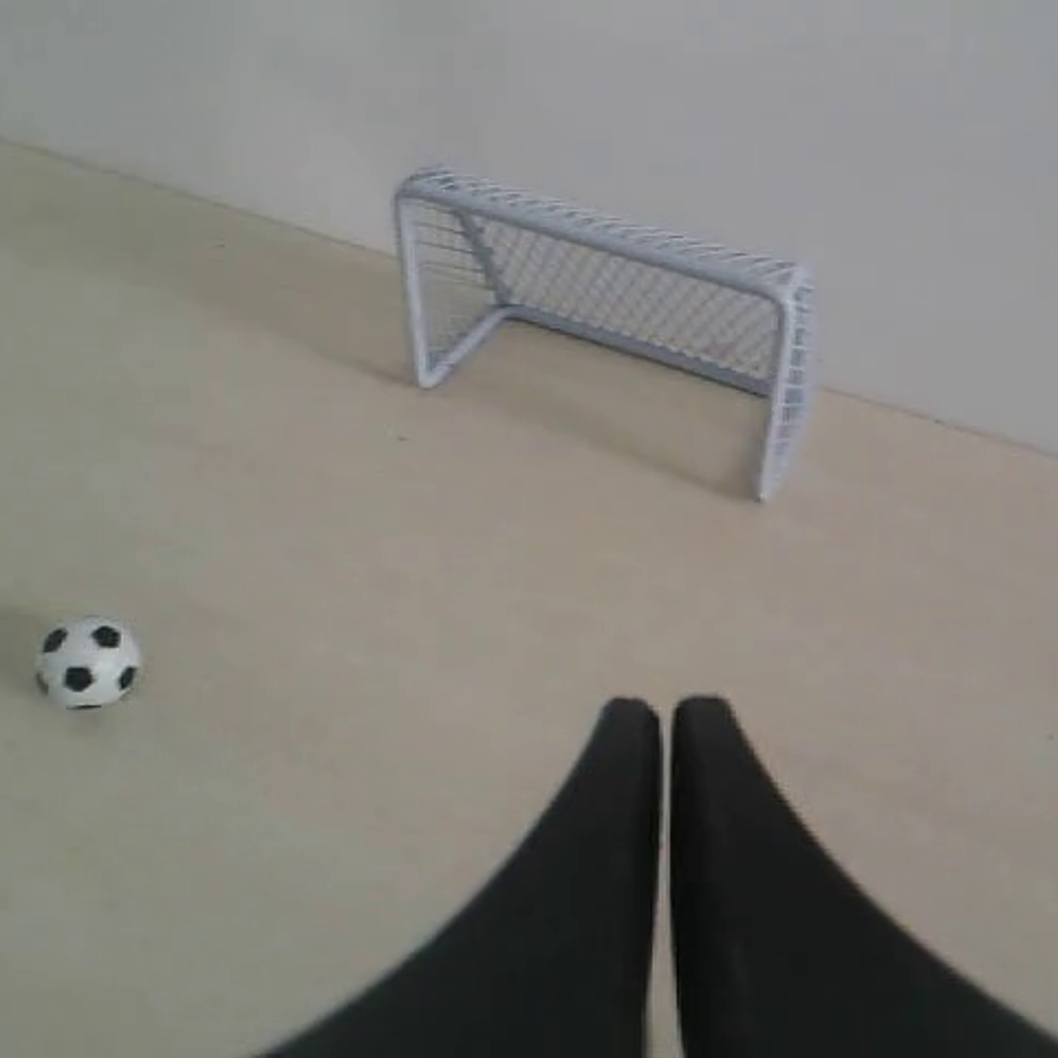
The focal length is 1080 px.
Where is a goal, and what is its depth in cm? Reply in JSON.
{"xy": [607, 287], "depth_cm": 60.6}
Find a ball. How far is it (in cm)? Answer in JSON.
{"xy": [89, 660], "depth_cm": 40.7}
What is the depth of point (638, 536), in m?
0.521
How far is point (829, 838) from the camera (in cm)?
41.0
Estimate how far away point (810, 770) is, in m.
0.432
